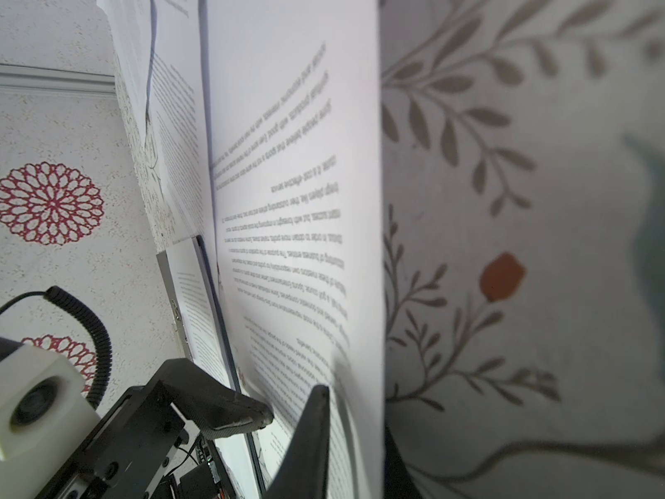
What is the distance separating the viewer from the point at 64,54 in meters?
0.561

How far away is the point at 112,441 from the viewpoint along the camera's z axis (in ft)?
0.567

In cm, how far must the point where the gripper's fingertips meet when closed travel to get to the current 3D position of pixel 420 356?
3.8

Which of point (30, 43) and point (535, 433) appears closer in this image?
point (535, 433)

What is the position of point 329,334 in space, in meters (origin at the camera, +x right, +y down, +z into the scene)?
(-0.001, 0.030, 0.106)

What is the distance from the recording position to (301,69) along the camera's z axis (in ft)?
0.237

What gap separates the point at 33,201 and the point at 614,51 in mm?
901

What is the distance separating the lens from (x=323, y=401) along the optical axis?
0.278 feet

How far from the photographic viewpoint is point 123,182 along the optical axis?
70.6cm

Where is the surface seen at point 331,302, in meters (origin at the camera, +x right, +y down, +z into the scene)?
(0.000, 0.017, 0.099)

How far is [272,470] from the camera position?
235 millimetres

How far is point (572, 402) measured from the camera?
46 mm

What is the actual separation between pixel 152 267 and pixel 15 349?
0.695 m

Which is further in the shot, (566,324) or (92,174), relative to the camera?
(92,174)

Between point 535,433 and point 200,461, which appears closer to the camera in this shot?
point 535,433

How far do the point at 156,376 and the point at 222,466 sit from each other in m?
0.412

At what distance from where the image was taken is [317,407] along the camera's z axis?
0.081 m

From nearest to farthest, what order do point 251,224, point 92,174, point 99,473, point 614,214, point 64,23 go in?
point 614,214
point 251,224
point 99,473
point 64,23
point 92,174

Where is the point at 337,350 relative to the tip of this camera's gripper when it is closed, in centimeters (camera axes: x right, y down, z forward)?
(-0.1, -1.3, 0.8)

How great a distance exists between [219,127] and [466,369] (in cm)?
14.2

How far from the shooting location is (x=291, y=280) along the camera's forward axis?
0.120m

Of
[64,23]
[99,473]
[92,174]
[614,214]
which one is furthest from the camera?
[92,174]

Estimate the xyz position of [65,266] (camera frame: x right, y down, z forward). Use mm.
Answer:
(-605, 35, 656)

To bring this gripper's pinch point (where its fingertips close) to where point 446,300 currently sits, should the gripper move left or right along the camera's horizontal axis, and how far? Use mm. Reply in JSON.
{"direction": "right", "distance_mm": 23}

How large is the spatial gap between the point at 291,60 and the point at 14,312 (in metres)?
0.867

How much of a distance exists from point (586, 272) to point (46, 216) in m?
0.896

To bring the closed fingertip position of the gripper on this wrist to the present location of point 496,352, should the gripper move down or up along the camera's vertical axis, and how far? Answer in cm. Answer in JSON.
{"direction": "up", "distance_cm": 2.9}
